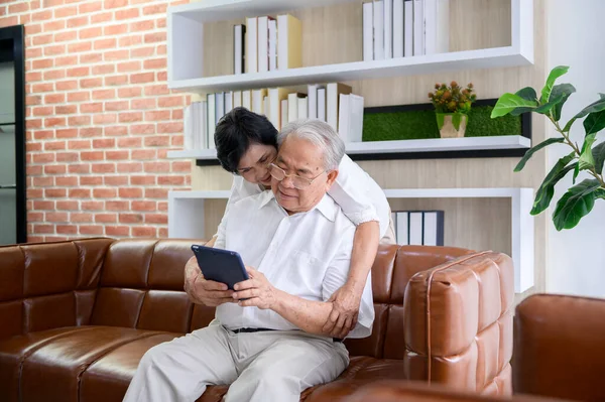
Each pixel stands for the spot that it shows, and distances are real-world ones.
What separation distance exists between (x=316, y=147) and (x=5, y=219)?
3800 mm

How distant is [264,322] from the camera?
6.79 feet

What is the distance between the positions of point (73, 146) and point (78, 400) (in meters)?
2.75

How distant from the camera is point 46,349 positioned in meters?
2.52

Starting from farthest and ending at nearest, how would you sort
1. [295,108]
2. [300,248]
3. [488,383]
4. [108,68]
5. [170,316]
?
[108,68]
[295,108]
[170,316]
[300,248]
[488,383]

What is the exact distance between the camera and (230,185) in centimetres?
384

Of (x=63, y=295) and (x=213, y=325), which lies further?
(x=63, y=295)

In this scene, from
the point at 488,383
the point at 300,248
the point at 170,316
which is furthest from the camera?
the point at 170,316

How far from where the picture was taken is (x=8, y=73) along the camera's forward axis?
5039 millimetres

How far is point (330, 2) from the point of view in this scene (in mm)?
3457

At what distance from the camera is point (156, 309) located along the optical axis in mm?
2848

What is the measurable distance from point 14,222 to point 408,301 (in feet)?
13.6

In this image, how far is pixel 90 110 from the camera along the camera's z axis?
464cm

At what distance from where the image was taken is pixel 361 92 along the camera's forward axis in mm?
3436

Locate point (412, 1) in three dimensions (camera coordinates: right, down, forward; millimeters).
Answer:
(514, -929, 3041)

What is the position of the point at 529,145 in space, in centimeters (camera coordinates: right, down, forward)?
(105, -26, 301)

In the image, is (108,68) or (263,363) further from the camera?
(108,68)

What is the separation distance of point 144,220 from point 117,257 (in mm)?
1450

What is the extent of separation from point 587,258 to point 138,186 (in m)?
2.88

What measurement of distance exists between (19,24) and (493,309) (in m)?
4.31

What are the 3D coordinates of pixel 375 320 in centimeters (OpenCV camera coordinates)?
(26, 43, 235)

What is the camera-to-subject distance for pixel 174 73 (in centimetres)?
373

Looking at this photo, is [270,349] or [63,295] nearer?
[270,349]
